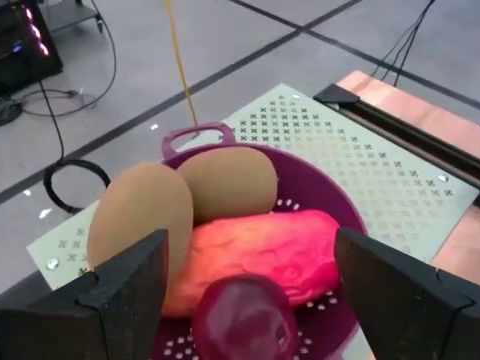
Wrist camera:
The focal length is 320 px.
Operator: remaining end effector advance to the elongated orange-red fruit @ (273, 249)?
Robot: approx. 5.3 cm
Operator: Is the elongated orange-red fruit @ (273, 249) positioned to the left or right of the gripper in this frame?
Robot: right
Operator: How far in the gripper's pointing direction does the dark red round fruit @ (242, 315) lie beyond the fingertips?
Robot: approx. 0.8 cm
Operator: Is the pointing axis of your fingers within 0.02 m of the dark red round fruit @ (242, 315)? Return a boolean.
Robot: false
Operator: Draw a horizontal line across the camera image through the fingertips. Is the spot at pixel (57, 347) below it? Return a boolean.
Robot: true
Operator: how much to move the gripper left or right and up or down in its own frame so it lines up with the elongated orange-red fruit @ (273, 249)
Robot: right by 1.8 cm / down by 3.6 cm
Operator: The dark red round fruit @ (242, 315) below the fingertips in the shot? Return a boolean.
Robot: true
